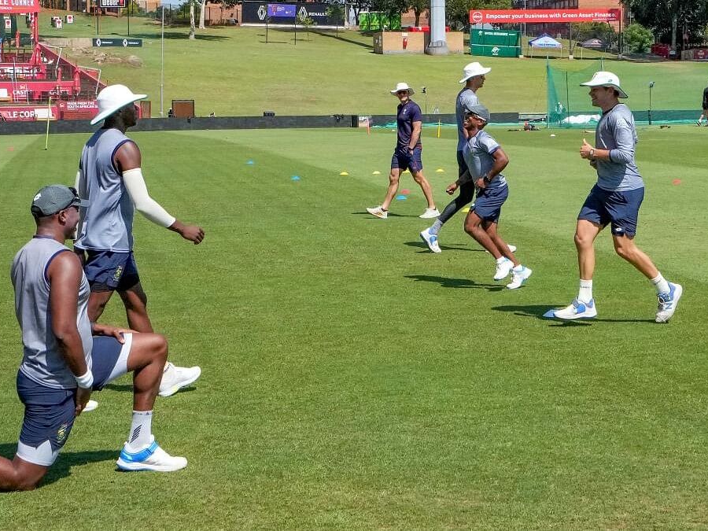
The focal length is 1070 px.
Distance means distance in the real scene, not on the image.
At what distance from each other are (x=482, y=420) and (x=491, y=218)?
16.5 ft

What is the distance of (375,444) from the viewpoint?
6241 millimetres

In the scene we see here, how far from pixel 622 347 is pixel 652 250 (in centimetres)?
519

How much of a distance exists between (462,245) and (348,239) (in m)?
1.59

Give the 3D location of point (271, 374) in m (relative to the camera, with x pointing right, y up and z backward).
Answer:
(-0.62, -0.81, -7.91)

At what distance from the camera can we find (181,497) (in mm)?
5429

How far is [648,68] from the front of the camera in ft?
265

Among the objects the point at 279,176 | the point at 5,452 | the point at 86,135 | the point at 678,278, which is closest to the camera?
the point at 5,452

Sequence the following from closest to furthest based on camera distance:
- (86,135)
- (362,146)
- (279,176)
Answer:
(279,176) < (362,146) < (86,135)

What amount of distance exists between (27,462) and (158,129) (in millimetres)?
46404

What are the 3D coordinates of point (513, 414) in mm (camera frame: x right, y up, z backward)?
(1011, -945, -6834)

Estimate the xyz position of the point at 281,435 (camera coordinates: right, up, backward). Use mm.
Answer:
(-440, -1027, -6440)

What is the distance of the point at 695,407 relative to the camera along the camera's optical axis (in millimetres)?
6969

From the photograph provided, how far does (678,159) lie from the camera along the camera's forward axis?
2734cm

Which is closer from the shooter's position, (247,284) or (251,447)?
(251,447)

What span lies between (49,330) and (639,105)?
60.2 m

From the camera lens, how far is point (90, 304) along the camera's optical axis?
24.5ft

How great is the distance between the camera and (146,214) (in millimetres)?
7189

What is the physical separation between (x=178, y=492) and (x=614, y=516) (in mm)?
2179

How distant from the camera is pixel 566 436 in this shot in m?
6.36

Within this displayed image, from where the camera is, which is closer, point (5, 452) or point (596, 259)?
point (5, 452)

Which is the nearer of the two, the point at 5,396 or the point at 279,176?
the point at 5,396

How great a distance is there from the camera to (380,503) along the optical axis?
5311 millimetres
